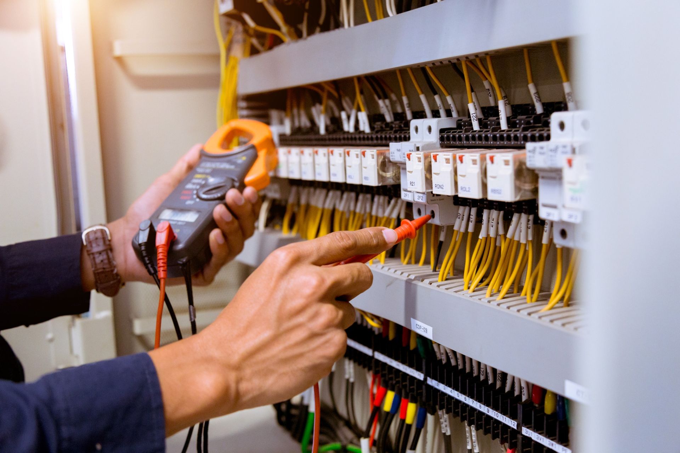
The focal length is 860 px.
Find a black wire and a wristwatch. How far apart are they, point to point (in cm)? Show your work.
Black wire: at (190, 294), depth ≈ 84.8 cm
Wristwatch: at (102, 260), depth ≈ 92.8 cm
Gap across the image ≈ 11.3 cm
Depth gap = 92.8 − 84.8 = 8.0 cm
Distance = √(gap across the image² + depth gap²) = √(11.3² + 8.0²) = 13.8 cm
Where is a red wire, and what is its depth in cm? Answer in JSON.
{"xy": [159, 314], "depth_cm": 82.2}
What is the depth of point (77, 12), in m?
1.01
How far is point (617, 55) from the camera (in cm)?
49.1
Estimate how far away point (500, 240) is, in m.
0.77
